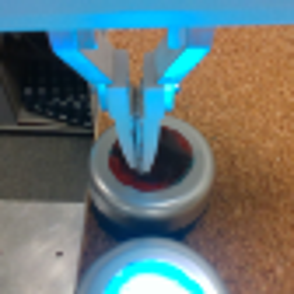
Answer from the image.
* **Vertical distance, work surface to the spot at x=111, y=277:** 4.0 centimetres.
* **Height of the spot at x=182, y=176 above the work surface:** 3.8 centimetres.
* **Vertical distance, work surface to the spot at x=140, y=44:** 0.0 centimetres.
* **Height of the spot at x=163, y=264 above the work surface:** 3.9 centimetres.
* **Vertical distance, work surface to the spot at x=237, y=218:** 0.0 centimetres.
